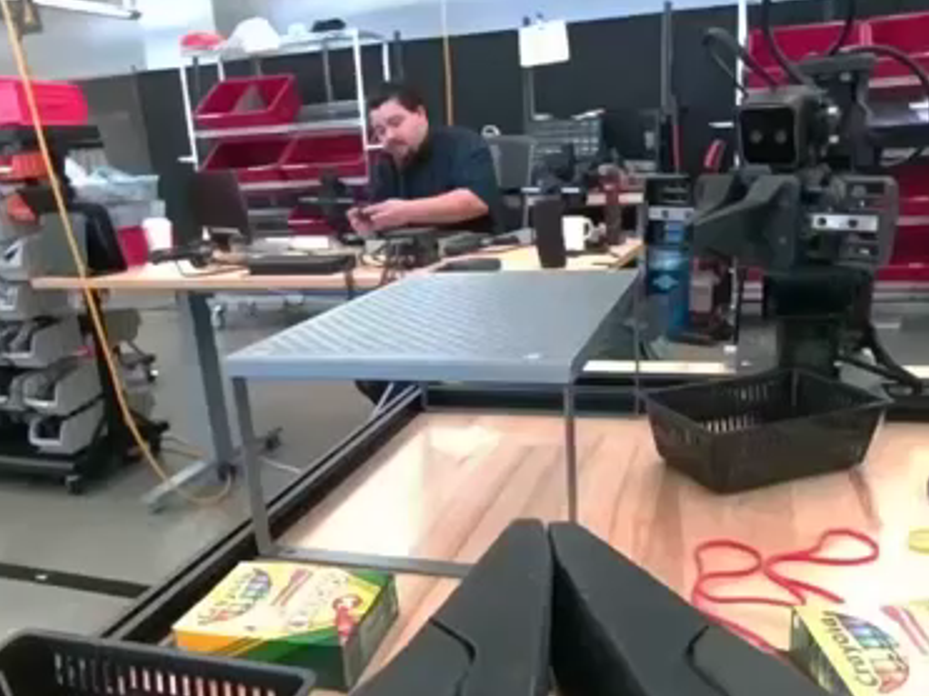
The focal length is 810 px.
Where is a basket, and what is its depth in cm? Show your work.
Location: (777, 426)
Edge pixels: (657, 447), (885, 410)
Apparent size = √((885 - 657)² + (447 - 410)²) = 231 px
Actual size ≈ 16.9 cm
Distance from the camera = focal length × actual size / apparent size = 810 × 16.9 / 231 = 59.3 cm
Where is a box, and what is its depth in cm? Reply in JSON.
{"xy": [294, 614], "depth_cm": 41.6}
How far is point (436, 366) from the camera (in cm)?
45.3
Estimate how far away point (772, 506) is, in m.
0.56
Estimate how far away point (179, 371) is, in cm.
348.1
